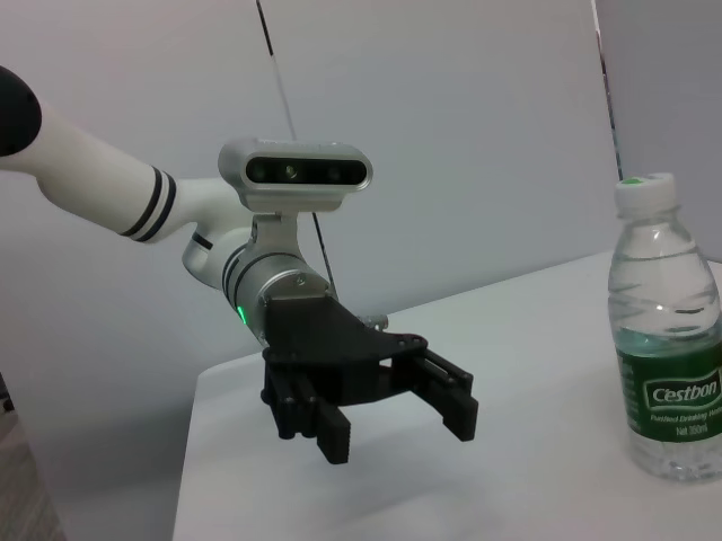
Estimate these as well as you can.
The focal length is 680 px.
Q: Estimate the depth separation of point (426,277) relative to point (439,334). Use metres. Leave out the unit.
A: 0.139
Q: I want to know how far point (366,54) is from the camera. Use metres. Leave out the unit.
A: 0.824
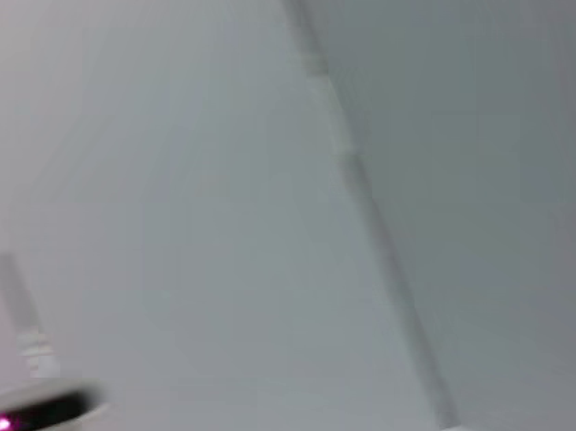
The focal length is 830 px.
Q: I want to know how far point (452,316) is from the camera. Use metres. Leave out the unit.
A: 0.875
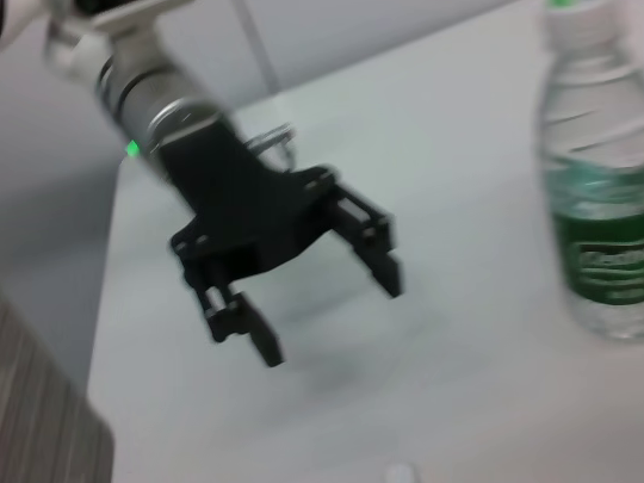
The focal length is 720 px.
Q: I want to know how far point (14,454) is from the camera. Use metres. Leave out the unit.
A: 1.584
